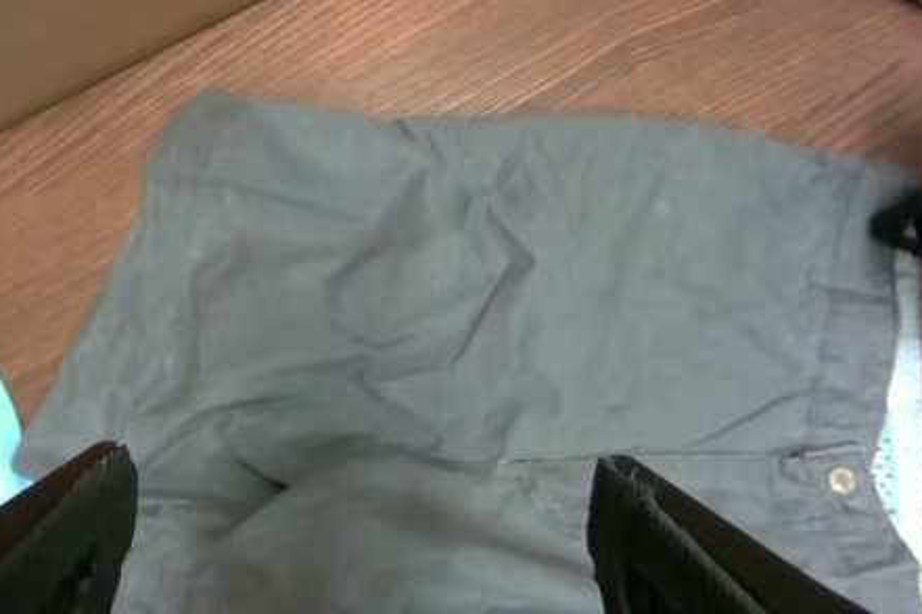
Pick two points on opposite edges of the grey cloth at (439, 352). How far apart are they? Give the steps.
Physical span: about 51.6 cm
Edge pixels: (72, 351), (892, 355)
Apparent span = sqrt((892 - 72)^2 + (355 - 351)^2) = 820 px
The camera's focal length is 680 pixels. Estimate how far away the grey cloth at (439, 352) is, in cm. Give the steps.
Distance from the camera = focal length * physical span / apparent span = 680 * 51.6 / 820 = 42.8 cm
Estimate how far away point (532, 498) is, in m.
0.40
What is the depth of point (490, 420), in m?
0.42
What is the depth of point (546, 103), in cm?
46.4
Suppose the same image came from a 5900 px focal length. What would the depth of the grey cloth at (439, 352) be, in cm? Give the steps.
Distance from the camera = focal length * physical span / apparent span = 5900 * 51.6 / 820 = 371.3 cm
